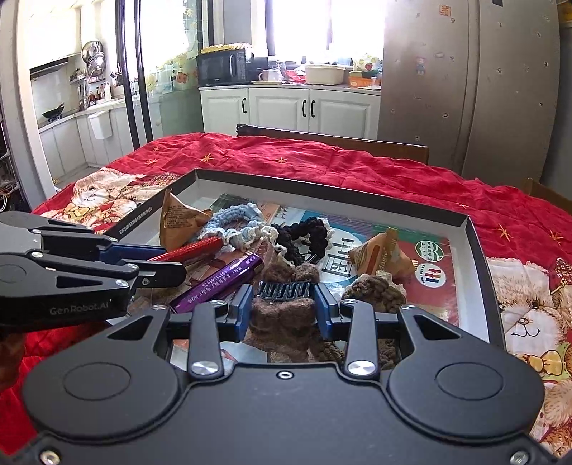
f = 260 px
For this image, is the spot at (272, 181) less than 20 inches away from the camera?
Yep.
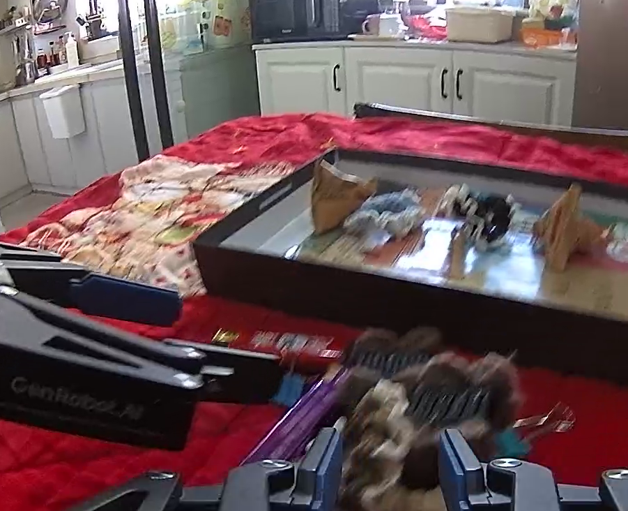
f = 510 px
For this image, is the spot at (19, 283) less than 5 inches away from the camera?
Nope.
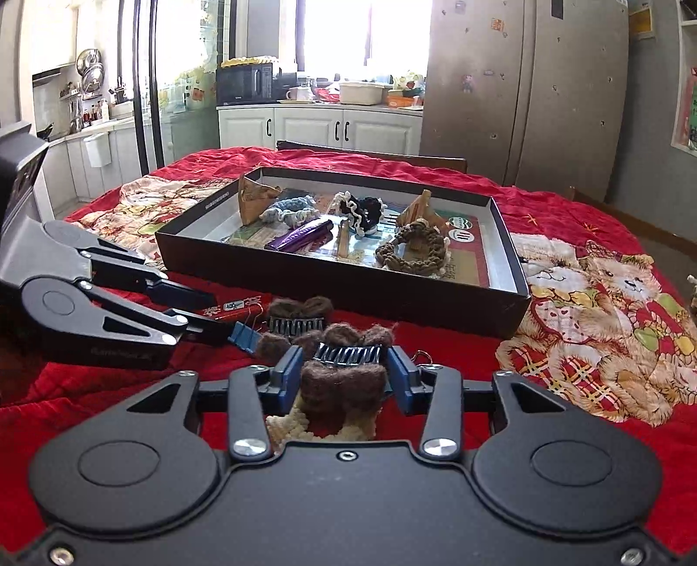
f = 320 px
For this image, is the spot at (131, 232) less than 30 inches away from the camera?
Yep.
